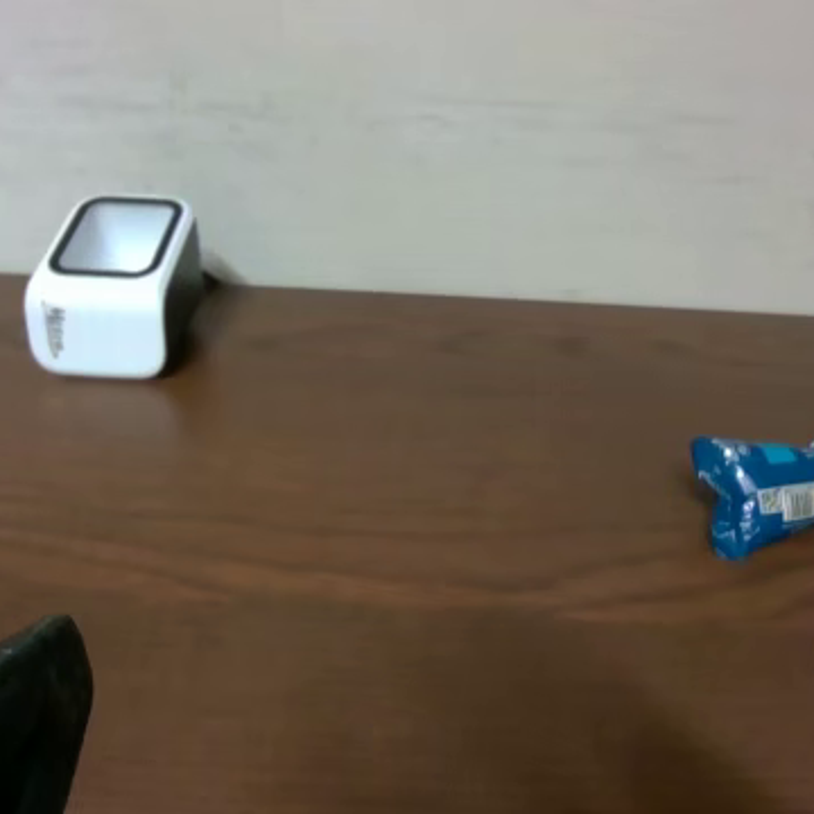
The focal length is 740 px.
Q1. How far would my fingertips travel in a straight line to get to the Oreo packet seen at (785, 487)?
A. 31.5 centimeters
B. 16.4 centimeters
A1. A

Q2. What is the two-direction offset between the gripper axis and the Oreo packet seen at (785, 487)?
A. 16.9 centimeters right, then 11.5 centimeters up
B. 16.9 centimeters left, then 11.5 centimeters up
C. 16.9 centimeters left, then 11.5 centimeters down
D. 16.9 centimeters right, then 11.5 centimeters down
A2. D

